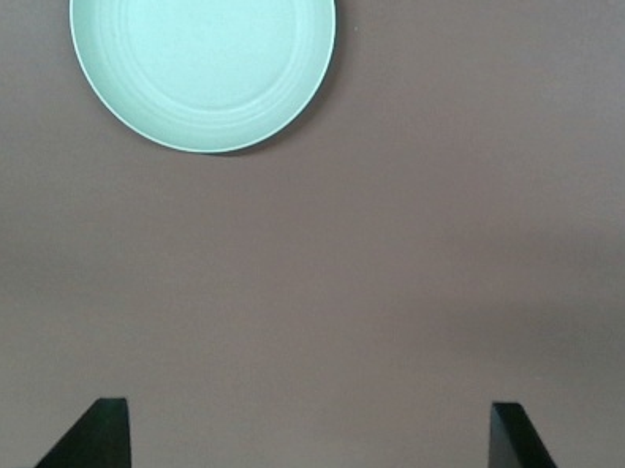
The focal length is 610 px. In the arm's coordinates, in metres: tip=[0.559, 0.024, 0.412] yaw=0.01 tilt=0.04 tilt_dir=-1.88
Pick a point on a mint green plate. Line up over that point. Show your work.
Mint green plate: pixel (203, 0)
Where the gripper would land: (346, 190)
Error right in the image ≈ -0.120 m
Error up in the image ≈ 0.168 m
Image right, in the arm's axes = (cos(yaw), sin(yaw)) = (cos(0.01), sin(0.01)) = (1.000, 0.010)
Image up, in the arm's axes = (-sin(yaw), cos(yaw)) = (-0.010, 1.000)
Move = error right × image right + error up × image up = -0.120 × (1.000, 0.010) + 0.168 × (-0.010, 1.000) = (-0.122, 0.167) m
New position = tip + move = (0.559, 0.024) + (-0.122, 0.167) = (0.437, 0.191) m
Distance to move = √((-0.122)² + 0.167²) = 0.207 m
Lined up before the move (within 0.02 m)? 0.207 ≥ 0.02, so no
